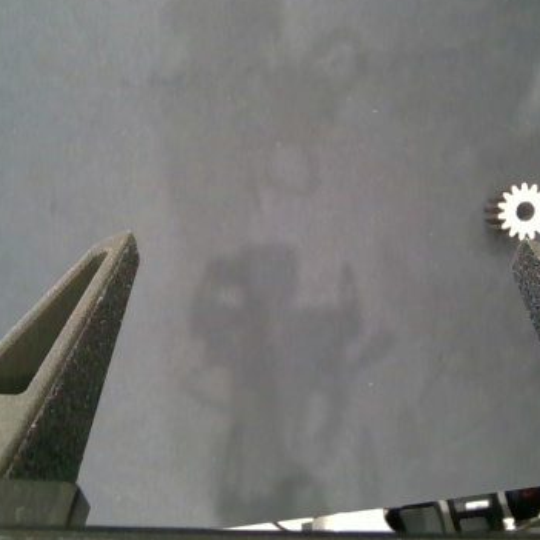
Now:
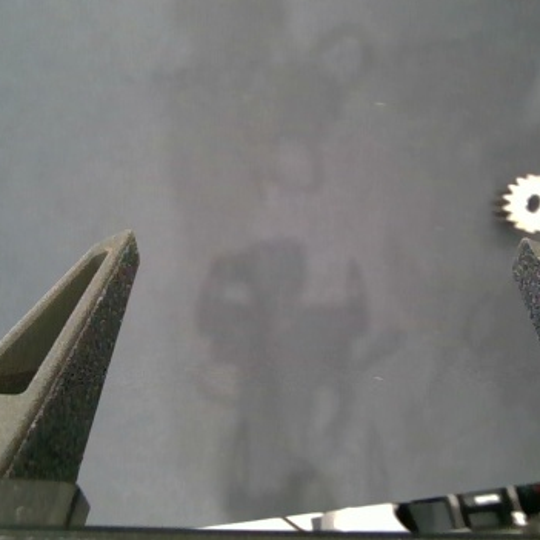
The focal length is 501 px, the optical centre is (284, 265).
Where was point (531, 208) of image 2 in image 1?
[522, 216]
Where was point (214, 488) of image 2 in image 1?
[206, 493]
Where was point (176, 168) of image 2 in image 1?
[171, 172]
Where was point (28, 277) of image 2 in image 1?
[20, 280]
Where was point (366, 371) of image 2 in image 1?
[359, 376]
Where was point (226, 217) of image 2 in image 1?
[221, 222]
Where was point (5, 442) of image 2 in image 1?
on the gripper
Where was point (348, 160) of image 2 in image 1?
[343, 166]
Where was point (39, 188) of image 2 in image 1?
[32, 190]
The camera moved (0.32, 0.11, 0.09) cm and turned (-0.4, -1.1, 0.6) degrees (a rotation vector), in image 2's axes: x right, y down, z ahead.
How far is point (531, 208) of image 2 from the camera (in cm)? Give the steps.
In image 1: (522, 216)
Lens distortion: small
Corrected for the turn = (522, 216) rotated by (0.4, 1.1, -0.6) degrees = (534, 209)
Shift in x = 534 - 531 = 3 px, too small to triangulate
Estimated depth ~ 37.8 cm
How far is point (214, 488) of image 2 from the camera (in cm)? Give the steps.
In image 1: (206, 493)
Lens distortion: small
Corrected for the turn = (206, 493) rotated by (0.4, 1.1, -0.6) degrees = (218, 489)
Shift in x = 218 - 214 = 4 px, too small to triangulate
Estimated depth ~ 40.7 cm
